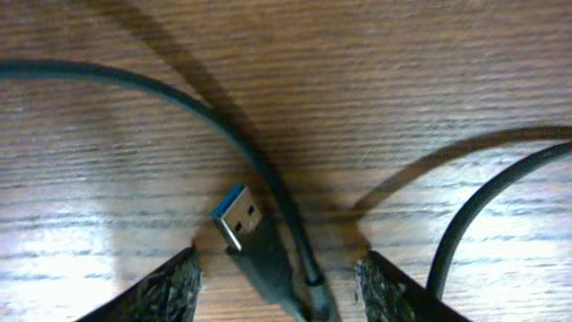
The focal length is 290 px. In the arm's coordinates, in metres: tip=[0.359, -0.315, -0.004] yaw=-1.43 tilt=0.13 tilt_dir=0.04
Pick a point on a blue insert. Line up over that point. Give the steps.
Blue insert: at (229, 200)
Spot straight below the gripper: (283, 264)
Offset right in the picture ≈ -0.016 m
Offset up in the picture ≈ 0.025 m
Picture right, in the arm's axes = (cos(yaw), sin(yaw)) = (cos(-1.43), sin(-1.43)) = (0.140, -0.990)
Picture up, in the arm's axes = (-sin(yaw), cos(yaw)) = (0.990, 0.140)
Move = offset right × picture right + offset up × picture up = -0.016 × (0.140, -0.990) + 0.025 × (0.990, 0.140) = (0.023, 0.019) m
New position = tip + move = (0.359, -0.315) + (0.023, 0.019) = (0.382, -0.296) m
Distance to move = √(0.023² + 0.019²) = 0.030 m
Lined up before the move (within 0.02 m)? 0.030 ≥ 0.02, so no
